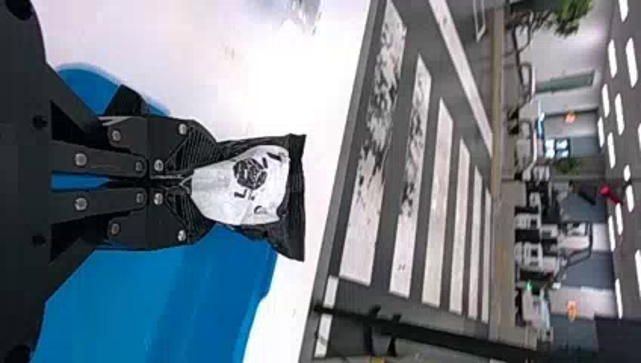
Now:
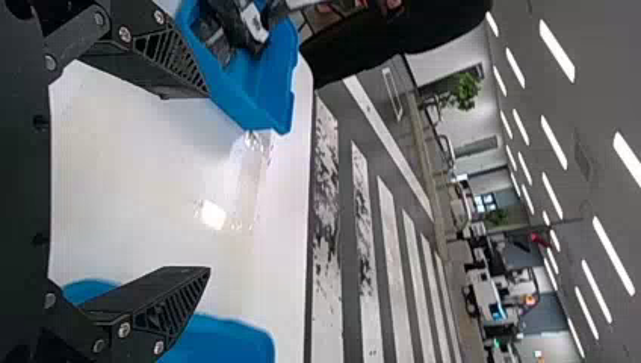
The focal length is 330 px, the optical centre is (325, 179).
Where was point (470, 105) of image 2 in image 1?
[572, 29]
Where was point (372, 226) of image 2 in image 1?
[424, 149]
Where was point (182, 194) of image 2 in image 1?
[211, 37]
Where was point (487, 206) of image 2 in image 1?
[558, 152]
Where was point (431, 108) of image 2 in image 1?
[521, 29]
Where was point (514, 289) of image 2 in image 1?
[564, 241]
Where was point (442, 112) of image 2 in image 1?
[533, 35]
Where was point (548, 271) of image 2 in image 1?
[609, 229]
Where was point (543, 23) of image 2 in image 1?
out of view
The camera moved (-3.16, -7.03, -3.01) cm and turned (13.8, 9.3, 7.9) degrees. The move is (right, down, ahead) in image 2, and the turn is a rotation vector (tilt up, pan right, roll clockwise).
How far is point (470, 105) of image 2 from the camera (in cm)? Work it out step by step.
In image 1: (572, 29)
Lens distortion: small
Without the rotation = (572, 29) rotated by (-13.8, -9.3, -7.9) degrees = (468, 103)
Disparity in x = 468 - 470 = -2 px, too small to triangulate
Depth by eye ≈ 814.4 cm
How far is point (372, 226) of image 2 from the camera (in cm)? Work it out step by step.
In image 1: (424, 149)
Lens distortion: small
Without the rotation = (424, 149) rotated by (-13.8, -9.3, -7.9) degrees = (369, 219)
Disparity in y = 219 - 226 = -7 px, too small to triangulate
Depth by eye ≈ 343.7 cm
